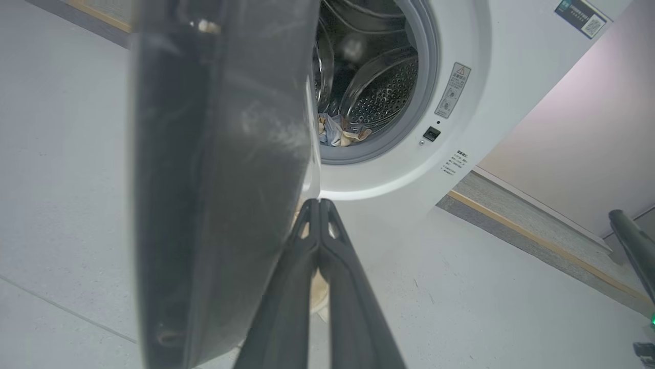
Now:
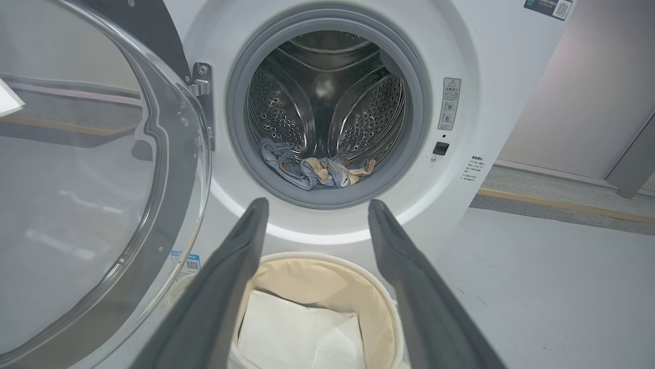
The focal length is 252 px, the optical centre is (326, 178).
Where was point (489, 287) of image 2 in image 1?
[443, 290]
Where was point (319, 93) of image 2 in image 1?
[346, 52]
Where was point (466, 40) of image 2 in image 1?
[486, 29]
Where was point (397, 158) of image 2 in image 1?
[388, 130]
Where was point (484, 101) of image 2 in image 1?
[486, 98]
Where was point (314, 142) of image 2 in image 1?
[327, 101]
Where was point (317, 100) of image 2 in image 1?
[342, 59]
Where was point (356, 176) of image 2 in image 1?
[348, 139]
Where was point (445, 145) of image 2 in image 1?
[436, 132]
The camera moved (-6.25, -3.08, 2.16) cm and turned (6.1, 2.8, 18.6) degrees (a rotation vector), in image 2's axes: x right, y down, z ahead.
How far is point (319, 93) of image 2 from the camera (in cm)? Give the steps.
Match in image 1: (346, 52)
Lens distortion: small
Corrected for the turn = (346, 52) rotated by (-6.1, -2.8, -18.6) degrees = (298, 86)
Disparity in x = 298 - 319 = -21 px
Pixels from centre = 298 - 326 = -28 px
Depth = (focal length × move right - pixels from centre × move ahead) / disparity = (252 × (-6.25) - (-28) × 2.16) / (-21) = (-1575 - (-60.48)) / (-21) = -1514.52 / (-21) = 72.1 cm
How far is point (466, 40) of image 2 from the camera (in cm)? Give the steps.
Match in image 1: (486, 29)
Lens distortion: small
Corrected for the turn = (486, 29) rotated by (-6.1, -2.8, -18.6) degrees = (414, 29)
Disparity in x = 414 - 466 = -52 px
Pixels from centre = 414 - 326 = 88 px
Depth = (focal length × move right - pixels from centre × move ahead) / disparity = (252 × (-6.25) - 88 × 2.16) / (-52) = (-1575 - 190.08) / (-52) = -1765.08 / (-52) = 33.9 cm
